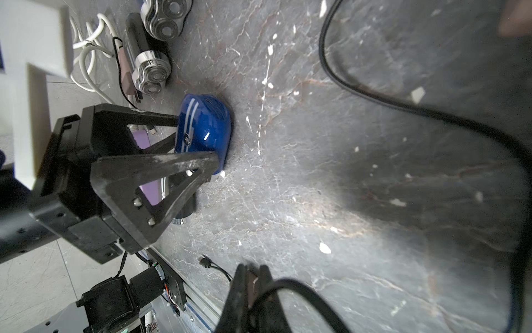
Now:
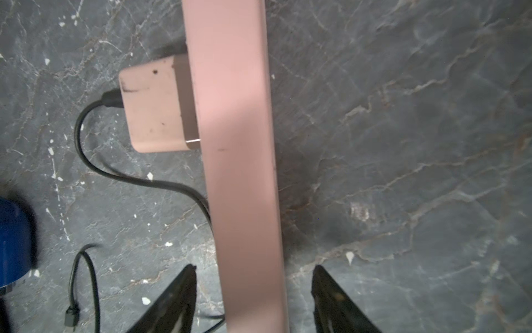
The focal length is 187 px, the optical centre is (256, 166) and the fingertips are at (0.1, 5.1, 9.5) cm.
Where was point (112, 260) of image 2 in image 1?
[299, 190]
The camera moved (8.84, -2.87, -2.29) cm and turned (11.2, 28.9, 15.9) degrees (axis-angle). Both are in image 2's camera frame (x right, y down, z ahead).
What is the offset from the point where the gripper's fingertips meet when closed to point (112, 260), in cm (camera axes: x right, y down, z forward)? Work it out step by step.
In image 1: (299, 190)
Lens distortion: small
Without the rotation = (299, 190) rotated by (-11.2, -28.9, -15.9) degrees = (214, 229)
Shift in x = 214 - 112 = 102 px
Pixels from centre = 214 - 256 = -42 px
Depth = (focal length * move right - pixels from centre * move ahead) / shift = (187 * 8.84 - (-42) * (-2.29)) / 102 = (1653.08 - 96.18) / 102 = 1556.9 / 102 = 15.3 cm
Right of the camera ≈ -11.8 cm
Down from the camera ≈ 7.1 cm
Offset = (right, down, depth) - fingertips = (-11.8, 7.1, 15.3) - (0.1, 5.1, 9.5) = (-11.9, 2.0, 5.8) cm
Between the fingers? no
